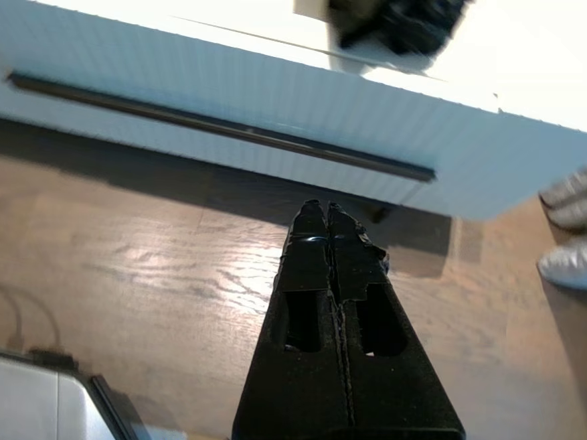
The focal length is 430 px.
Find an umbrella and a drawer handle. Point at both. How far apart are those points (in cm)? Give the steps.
Umbrella: at (396, 23), depth: about 39.3 cm
Drawer handle: at (215, 126), depth: about 58.4 cm
Offset across the image: about 20.1 cm
Depth offset = 58.4 - 39.3 = 19.1 cm
Total distance = sqrt(offset across the image^2 + depth offset^2) = sqrt(20.1^2 + 19.1^2) = 27.7 cm
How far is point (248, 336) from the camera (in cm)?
77.6
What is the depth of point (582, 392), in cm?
79.2
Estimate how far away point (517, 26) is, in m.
0.479
